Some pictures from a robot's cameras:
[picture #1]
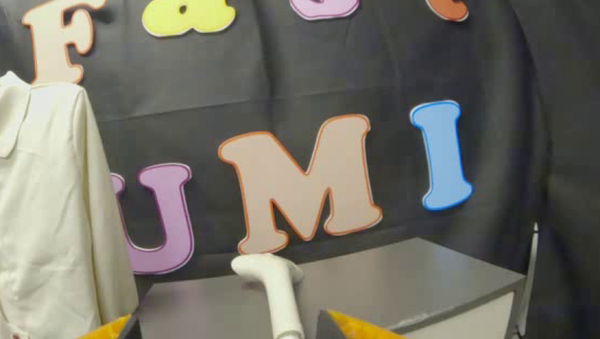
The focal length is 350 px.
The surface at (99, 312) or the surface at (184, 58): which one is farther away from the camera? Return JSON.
{"result": "surface at (184, 58)"}
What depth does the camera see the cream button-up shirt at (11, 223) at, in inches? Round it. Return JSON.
{"result_in": 13}
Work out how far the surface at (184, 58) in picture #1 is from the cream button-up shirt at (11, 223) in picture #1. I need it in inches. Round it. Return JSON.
{"result_in": 23}
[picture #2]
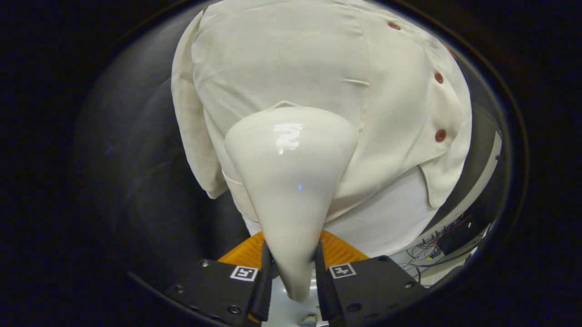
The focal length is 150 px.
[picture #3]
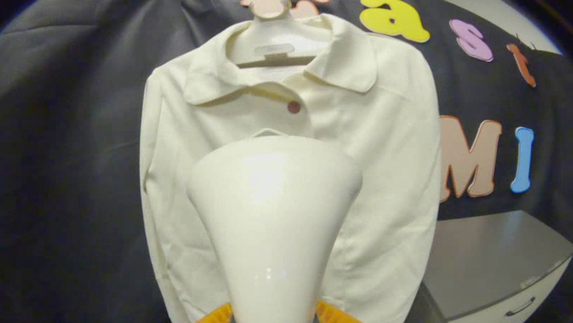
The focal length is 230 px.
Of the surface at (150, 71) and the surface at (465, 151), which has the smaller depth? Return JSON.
{"result": "surface at (150, 71)"}
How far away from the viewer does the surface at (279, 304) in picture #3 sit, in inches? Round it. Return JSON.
{"result_in": 3}
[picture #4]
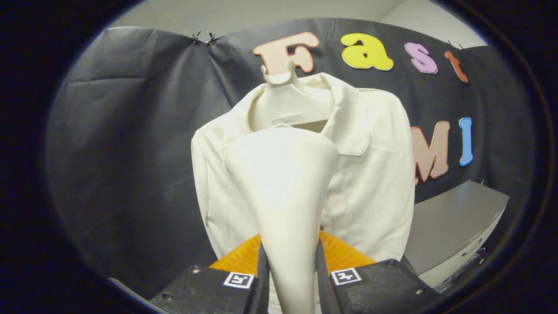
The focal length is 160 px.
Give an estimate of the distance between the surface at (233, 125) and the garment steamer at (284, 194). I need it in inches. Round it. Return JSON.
{"result_in": 8}
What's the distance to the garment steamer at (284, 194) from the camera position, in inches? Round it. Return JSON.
{"result_in": 4}
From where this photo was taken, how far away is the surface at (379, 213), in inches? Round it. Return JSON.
{"result_in": 8}
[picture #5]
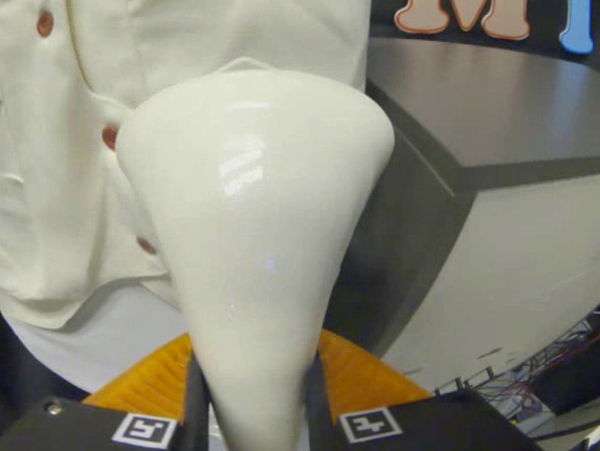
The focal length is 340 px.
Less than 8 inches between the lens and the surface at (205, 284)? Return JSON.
{"result": true}
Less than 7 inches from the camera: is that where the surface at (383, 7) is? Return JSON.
{"result": false}
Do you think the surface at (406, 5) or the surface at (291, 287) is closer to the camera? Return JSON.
{"result": "surface at (291, 287)"}
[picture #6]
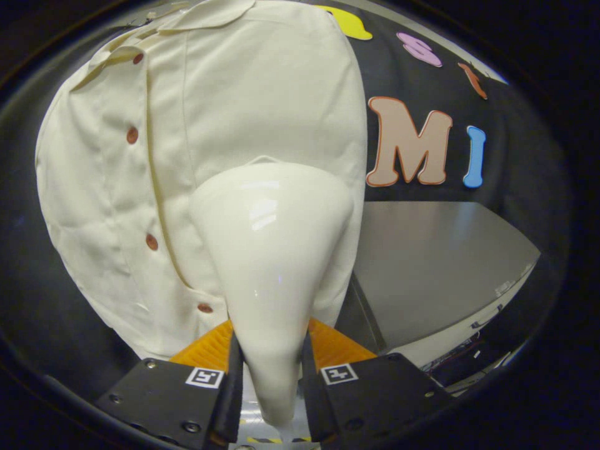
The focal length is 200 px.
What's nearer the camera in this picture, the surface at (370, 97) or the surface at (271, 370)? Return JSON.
{"result": "surface at (271, 370)"}
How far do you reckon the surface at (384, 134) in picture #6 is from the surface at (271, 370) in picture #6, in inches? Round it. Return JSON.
{"result_in": 22}
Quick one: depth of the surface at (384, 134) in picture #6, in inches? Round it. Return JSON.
{"result_in": 17}
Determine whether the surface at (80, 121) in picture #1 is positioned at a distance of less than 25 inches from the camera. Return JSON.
{"result": true}
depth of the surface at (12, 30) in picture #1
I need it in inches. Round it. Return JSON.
{"result_in": 26}
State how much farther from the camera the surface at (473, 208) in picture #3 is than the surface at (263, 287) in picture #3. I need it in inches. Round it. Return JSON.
{"result_in": 19}
